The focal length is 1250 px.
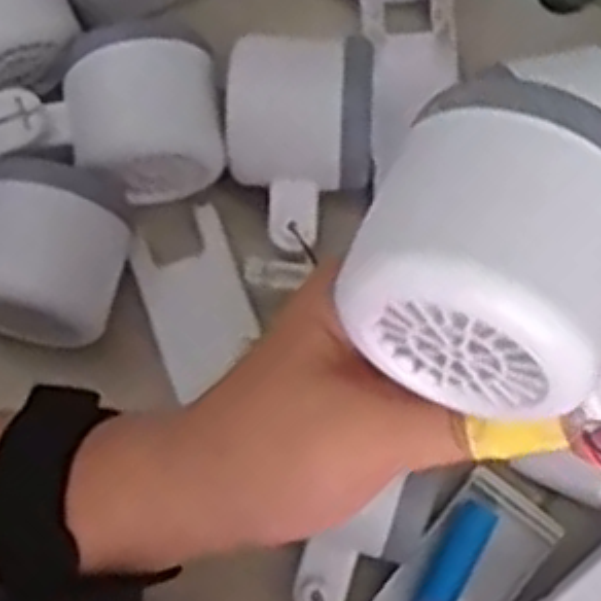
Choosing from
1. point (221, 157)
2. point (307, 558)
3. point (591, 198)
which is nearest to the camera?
point (591, 198)

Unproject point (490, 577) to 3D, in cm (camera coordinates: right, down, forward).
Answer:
(6.8, 9.8, 44.3)

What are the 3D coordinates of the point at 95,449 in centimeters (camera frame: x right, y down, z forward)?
(-5.6, 4.1, 34.4)

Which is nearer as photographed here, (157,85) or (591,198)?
(591,198)

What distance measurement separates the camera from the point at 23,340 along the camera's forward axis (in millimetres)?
464

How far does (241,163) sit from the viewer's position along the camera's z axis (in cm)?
48.6

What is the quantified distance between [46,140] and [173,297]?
7.5 cm

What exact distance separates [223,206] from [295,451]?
8.01 inches

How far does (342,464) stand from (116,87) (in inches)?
8.39

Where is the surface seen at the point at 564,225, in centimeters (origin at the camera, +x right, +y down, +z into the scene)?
(5.4, -1.5, 25.3)

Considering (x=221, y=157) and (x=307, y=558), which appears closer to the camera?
(x=307, y=558)

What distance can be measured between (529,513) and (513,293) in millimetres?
219

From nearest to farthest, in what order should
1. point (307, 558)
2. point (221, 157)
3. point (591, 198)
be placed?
point (591, 198) < point (307, 558) < point (221, 157)

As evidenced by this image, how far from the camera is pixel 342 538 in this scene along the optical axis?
43.0 cm

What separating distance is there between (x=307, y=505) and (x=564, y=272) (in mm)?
99

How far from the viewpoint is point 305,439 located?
308 millimetres

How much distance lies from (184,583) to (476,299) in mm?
220

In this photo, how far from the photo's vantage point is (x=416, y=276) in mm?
254

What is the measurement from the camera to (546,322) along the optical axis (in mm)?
256

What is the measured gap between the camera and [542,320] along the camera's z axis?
0.841 ft

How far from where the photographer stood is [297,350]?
1.047 feet

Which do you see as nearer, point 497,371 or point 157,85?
point 497,371

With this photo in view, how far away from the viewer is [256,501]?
1.038 ft
